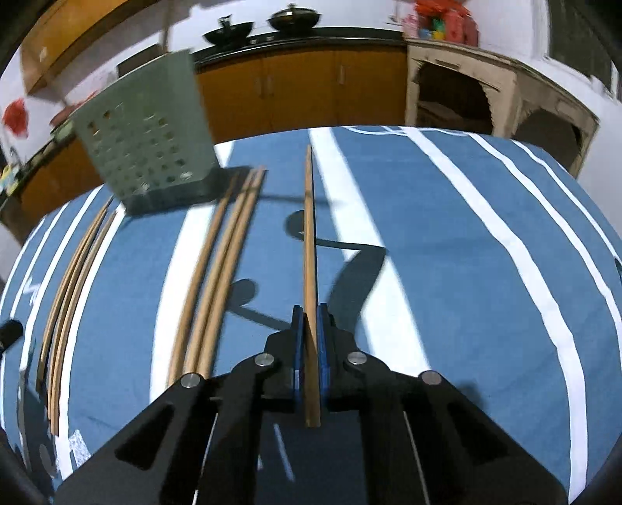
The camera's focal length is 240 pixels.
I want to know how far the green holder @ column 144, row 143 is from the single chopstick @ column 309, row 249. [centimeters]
Looks like 17.3 cm.

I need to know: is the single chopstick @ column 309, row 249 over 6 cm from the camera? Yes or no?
Yes

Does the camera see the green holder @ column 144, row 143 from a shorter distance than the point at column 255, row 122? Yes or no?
Yes

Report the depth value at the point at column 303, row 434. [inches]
Close to 3.6 in.

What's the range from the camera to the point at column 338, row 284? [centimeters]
It's roughly 14.6 cm from the lens.

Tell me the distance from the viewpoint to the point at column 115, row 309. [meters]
That's 0.142 m.

